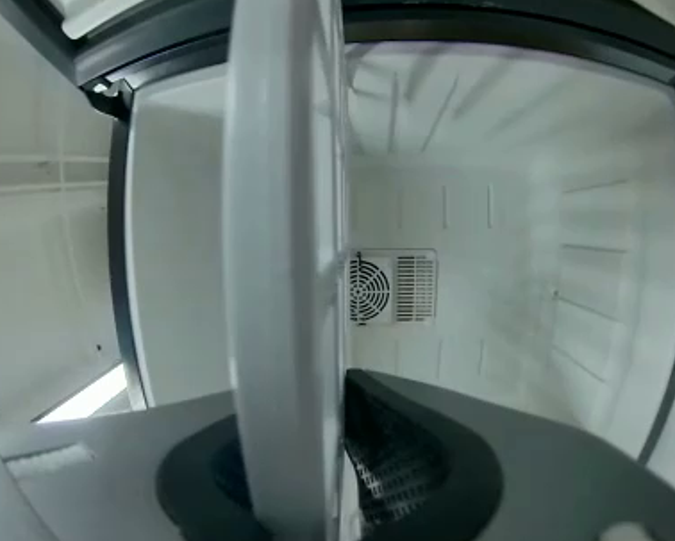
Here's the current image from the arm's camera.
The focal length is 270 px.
**Question:** Of the two, pixel column 416, row 327 and pixel column 266, row 188, which is closest to the camera?
**Answer:** Should be pixel column 266, row 188.

**Question:** Using depth, how far is pixel column 559, row 291 from pixel column 416, row 327? Round it.
**Answer:** 20 cm or so.

**Question:** Camera distance of pixel column 452, row 218? Round it.
**Answer:** About 33 cm from the camera.

**Question:** depth from camera for pixel column 559, row 291
Round it.
**Answer:** 30 cm, roughly.

**Question:** Camera-to-pixel column 466, row 284 range? Round it.
**Answer:** About 35 cm.

